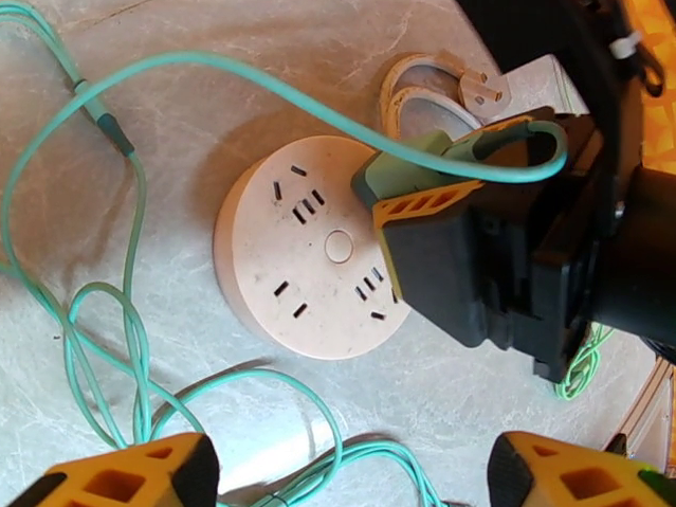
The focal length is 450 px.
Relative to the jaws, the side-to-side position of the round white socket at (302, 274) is 20 mm left.
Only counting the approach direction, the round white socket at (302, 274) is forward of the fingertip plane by 100 mm.
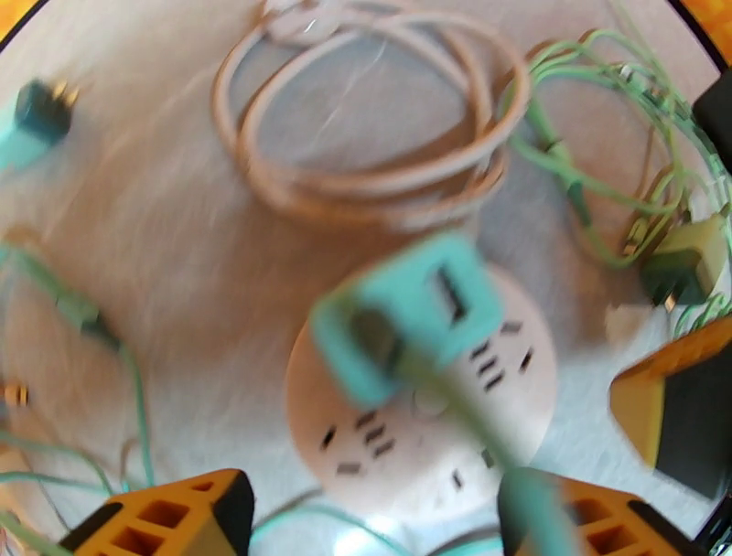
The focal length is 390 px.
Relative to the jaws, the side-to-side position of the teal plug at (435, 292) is 12 mm right.
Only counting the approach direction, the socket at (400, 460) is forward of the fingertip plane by 26 mm.
